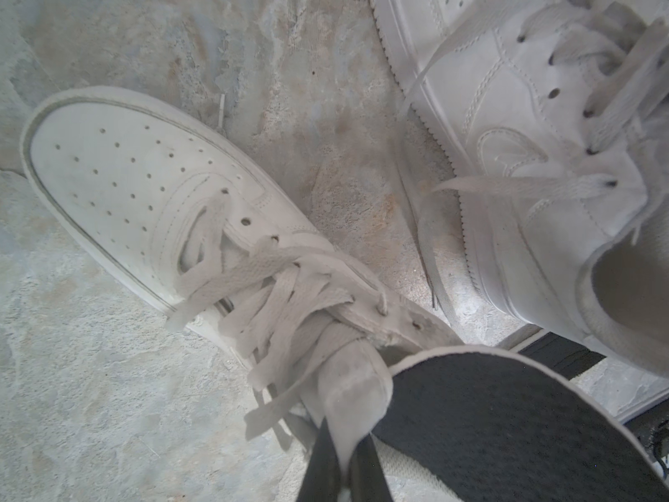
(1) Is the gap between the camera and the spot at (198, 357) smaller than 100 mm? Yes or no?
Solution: no
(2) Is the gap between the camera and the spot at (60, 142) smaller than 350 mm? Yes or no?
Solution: yes
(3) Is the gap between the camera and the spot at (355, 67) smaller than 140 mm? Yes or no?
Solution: no
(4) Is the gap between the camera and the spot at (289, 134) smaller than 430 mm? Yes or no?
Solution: yes
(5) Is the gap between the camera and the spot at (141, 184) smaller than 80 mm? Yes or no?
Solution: no
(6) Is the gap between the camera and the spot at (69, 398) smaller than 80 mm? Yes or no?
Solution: no
